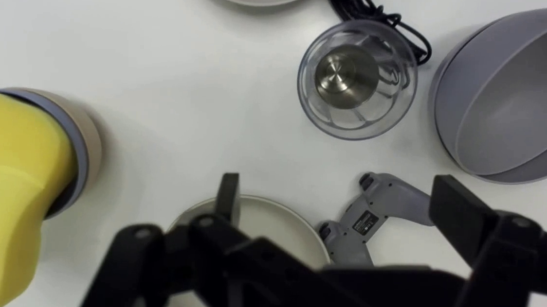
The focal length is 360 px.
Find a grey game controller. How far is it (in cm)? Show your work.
Location: (391, 198)
Opposite edges: (326, 246), (416, 188)
Apparent size = sqrt((416 - 326)**2 + (246 - 188)**2) = 107 px
Real size ~ 12.9 cm
Depth = focal length * real size / apparent size = 360 * 12.9 / 107 = 43.4 cm
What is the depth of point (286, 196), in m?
0.47
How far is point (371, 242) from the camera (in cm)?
47.5
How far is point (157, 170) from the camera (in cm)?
47.2
